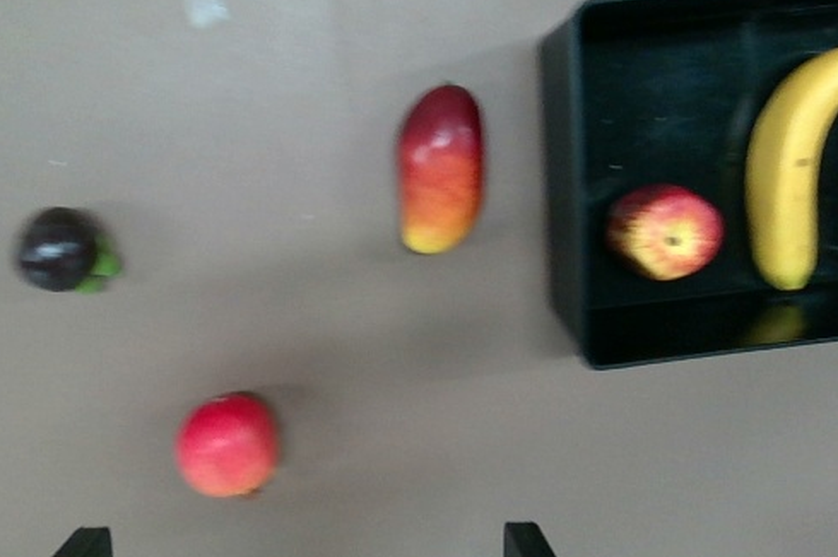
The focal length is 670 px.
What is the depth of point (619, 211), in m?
0.490
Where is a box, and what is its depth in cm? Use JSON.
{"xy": [659, 77], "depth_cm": 50.2}
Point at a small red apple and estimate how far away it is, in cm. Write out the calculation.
Pixel: (666, 229)
Endpoints: (626, 194), (704, 265)
Size in pixels = sqrt((704 - 626)^2 + (265 - 194)^2) = 105 px
Real size: about 7.5 cm
Distance = focal length * real size / size in pixels = 670 * 7.5 / 105 = 47.9 cm
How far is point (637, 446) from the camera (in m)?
0.582
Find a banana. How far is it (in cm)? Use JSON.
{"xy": [796, 120], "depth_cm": 47.9}
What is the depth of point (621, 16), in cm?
44.0
